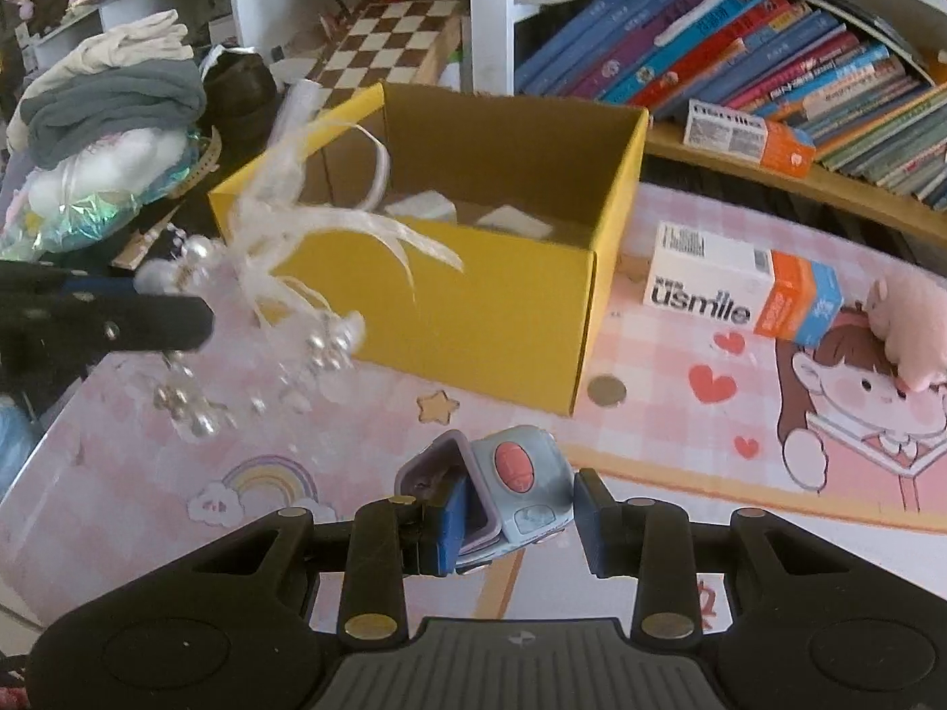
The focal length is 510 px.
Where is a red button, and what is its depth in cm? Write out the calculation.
Pixel: (515, 485)
Opposite edges: (503, 443), (525, 492)
Span in the image = √((525 − 503)² + (492 − 443)²) = 54 px
Real span ≈ 1.6 cm
Distance from the camera = focal length × real span ÷ span in the image = 510 × 1.6 ÷ 54 = 15.1 cm
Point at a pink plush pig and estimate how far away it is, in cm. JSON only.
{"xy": [921, 333], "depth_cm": 29.3}
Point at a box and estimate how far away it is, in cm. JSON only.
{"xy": [509, 322], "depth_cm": 26.0}
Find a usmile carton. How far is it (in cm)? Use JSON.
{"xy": [738, 295], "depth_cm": 34.0}
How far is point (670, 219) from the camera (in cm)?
46.2
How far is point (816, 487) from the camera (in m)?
0.269
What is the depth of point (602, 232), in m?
0.230
